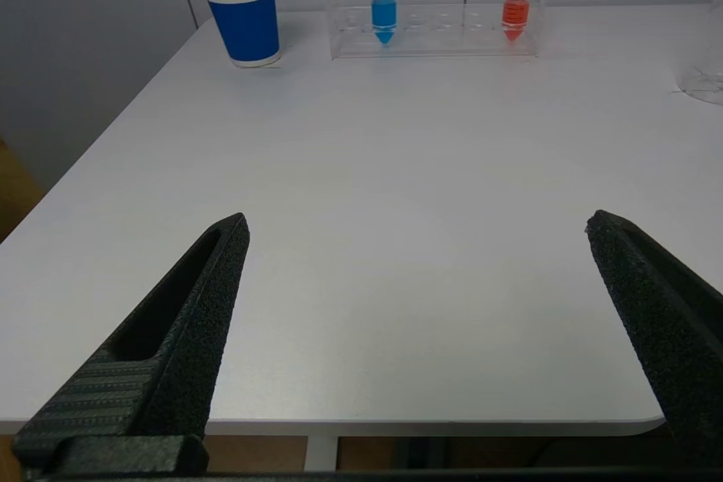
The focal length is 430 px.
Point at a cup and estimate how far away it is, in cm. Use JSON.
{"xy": [246, 30], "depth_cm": 45.9}
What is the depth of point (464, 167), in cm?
35.9
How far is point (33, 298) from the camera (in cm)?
27.4
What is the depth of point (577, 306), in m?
0.258
